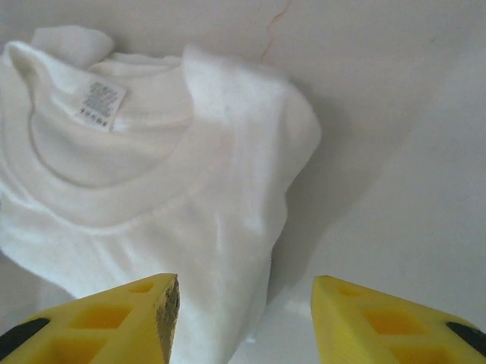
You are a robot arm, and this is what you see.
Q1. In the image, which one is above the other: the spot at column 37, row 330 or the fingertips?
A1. The fingertips.

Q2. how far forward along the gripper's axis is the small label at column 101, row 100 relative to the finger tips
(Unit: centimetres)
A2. 11.0 centimeters.

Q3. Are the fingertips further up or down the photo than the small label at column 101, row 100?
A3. Down.

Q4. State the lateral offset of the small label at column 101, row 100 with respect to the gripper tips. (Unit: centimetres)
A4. Left: 8.6 centimeters.

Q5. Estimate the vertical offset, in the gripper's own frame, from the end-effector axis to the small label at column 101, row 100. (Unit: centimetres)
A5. Up: 3.6 centimeters.

